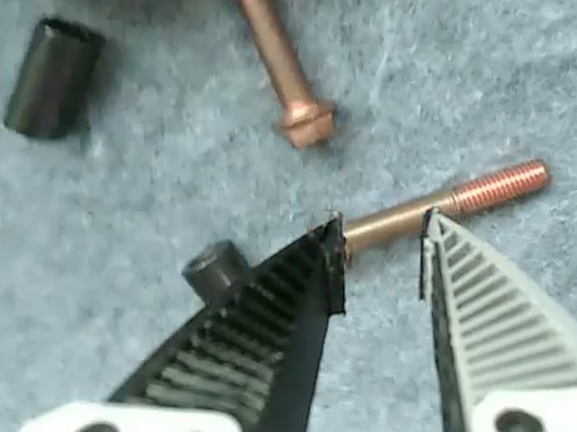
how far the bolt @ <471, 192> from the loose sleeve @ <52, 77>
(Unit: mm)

About 124 mm.

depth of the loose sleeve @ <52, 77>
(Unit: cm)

About 16.9 cm.

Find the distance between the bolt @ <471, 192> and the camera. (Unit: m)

About 0.181 m.

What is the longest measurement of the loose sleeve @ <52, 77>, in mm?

About 35 mm.

